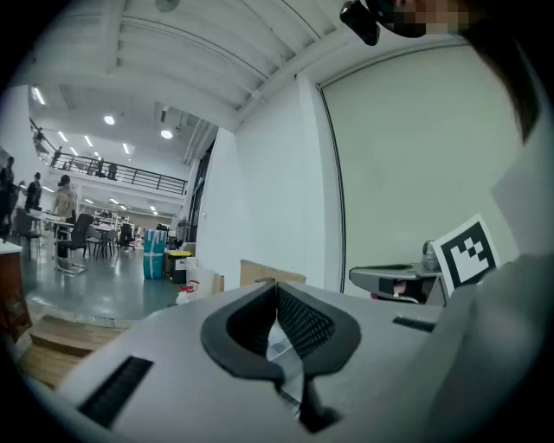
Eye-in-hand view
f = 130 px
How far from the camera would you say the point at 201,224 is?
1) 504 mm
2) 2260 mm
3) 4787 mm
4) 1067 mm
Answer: 2
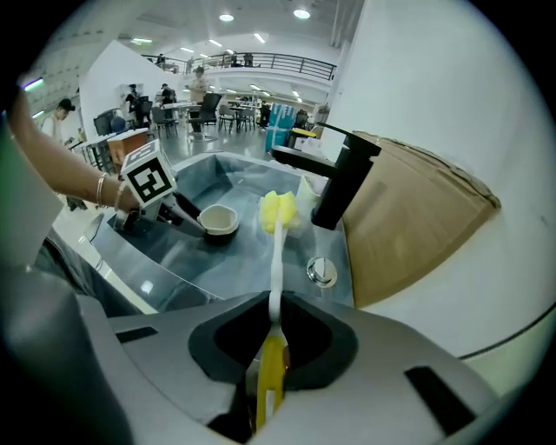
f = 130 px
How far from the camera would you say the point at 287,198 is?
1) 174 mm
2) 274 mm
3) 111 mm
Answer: 1
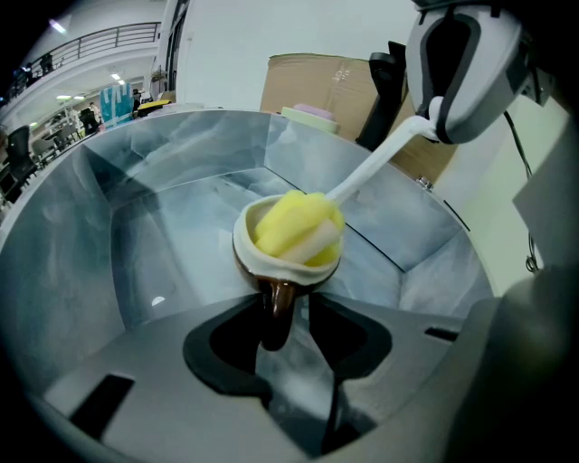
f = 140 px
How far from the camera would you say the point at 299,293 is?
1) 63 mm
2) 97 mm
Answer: 2
